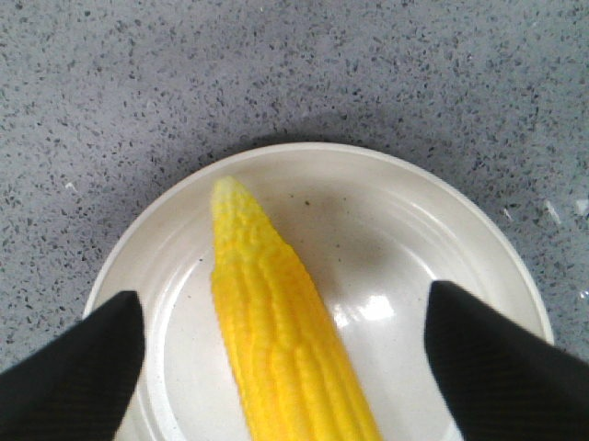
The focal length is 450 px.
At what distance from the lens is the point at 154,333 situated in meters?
0.206

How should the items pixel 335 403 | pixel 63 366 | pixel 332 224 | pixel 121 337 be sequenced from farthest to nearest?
pixel 332 224 > pixel 335 403 > pixel 121 337 > pixel 63 366

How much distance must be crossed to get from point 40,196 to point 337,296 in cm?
14.6

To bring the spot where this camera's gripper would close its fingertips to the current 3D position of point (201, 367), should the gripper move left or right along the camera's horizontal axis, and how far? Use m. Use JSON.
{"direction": "left", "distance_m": 0.037}

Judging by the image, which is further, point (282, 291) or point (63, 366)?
point (282, 291)

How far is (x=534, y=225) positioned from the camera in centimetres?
21.3

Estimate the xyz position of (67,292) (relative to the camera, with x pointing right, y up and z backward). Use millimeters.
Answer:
(-100, -43, -217)

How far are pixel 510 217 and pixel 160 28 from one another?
185 millimetres

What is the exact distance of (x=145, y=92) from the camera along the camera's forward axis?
0.705ft

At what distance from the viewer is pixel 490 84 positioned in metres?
0.212

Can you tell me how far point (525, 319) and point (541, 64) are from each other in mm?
116

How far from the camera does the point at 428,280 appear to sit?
0.670 feet

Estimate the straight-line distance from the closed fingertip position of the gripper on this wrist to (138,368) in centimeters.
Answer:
3.8

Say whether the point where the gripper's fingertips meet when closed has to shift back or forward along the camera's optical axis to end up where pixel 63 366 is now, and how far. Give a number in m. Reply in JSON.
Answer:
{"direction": "back", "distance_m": 0.038}

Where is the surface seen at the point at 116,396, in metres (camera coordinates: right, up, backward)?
(-0.036, -0.043, -0.102)

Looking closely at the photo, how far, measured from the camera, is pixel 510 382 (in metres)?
0.082

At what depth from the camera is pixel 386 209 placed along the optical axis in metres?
0.201

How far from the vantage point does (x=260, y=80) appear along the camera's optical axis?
21.3cm

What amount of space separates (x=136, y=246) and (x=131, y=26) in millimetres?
104

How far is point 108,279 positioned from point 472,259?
0.154 meters

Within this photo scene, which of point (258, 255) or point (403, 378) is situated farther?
point (403, 378)

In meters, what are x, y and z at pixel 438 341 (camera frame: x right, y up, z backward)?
(0.039, -0.035, -0.114)

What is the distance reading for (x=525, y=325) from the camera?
0.623 ft

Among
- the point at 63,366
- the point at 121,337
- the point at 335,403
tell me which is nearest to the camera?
the point at 63,366

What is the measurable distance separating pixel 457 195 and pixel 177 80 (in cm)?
13.5

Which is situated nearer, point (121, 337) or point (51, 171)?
point (121, 337)

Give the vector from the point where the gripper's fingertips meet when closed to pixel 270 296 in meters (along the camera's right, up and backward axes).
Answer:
(-0.004, -0.003, -0.037)
